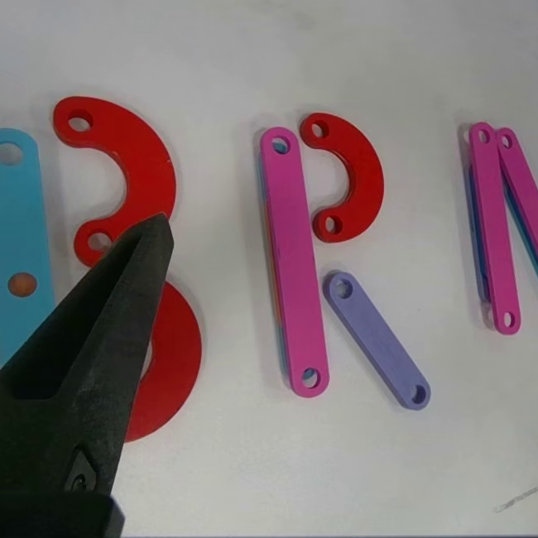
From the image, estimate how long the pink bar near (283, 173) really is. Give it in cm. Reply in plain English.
The longest side of the pink bar near (283, 173) is approximately 13.1 cm.
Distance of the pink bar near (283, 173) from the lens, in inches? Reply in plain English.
Along the camera's viewing axis, the pink bar near (283, 173) is 10.3 in out.
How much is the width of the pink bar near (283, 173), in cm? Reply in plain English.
The breadth of the pink bar near (283, 173) is about 2.1 cm.
